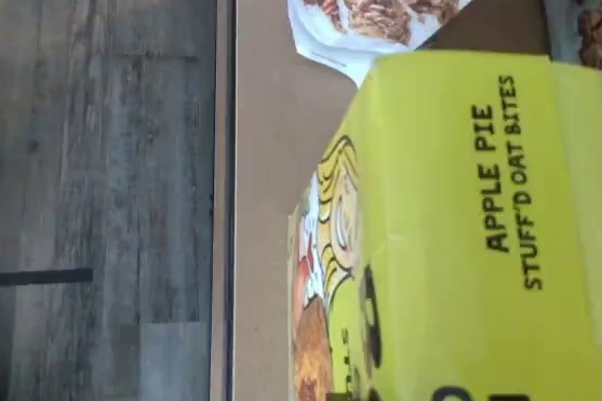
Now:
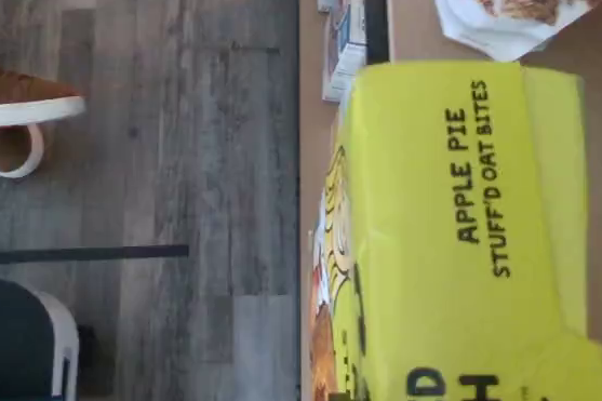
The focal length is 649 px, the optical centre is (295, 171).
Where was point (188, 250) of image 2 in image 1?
[92, 274]
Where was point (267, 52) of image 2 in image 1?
[184, 61]
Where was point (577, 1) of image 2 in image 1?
[428, 16]
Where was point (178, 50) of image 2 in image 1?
[87, 57]
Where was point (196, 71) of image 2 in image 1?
[105, 81]
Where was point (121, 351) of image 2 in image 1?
[14, 387]
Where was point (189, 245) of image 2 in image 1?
[93, 269]
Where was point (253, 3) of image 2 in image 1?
[170, 9]
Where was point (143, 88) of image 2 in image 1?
[46, 97]
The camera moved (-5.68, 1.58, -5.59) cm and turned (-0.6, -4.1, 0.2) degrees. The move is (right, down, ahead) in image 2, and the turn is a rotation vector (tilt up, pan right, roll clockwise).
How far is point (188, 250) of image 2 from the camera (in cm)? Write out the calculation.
Match in image 1: (92, 274)
Lens distortion: small
With the camera's turn undone = (92, 274) rotated by (0.6, 4.1, -0.2) degrees = (143, 266)
Shift in x = 143 - 188 = -45 px
Pixels from centre = 143 - 295 = -152 px
Depth = (focal length * move right - pixels from centre * move ahead) / shift = (649 * (-5.68) - (-152) * (-5.59)) / (-45) = (-3686.32 - 849.68) / (-45) = -4536 / (-45) = 100.8 cm
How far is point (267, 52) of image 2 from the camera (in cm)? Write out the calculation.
Match in image 1: (184, 61)
Lens distortion: small
With the camera's turn undone = (184, 61) rotated by (0.6, 4.1, -0.2) degrees = (231, 55)
Shift in x = 231 - 267 = -36 px
Pixels from centre = 231 - 295 = -64 px
Depth = (focal length * move right - pixels from centre * move ahead) / shift = (649 * (-5.68) - (-64) * (-5.59)) / (-36) = (-3686.32 - 357.76) / (-36) = -4044.08 / (-36) = 112.3 cm
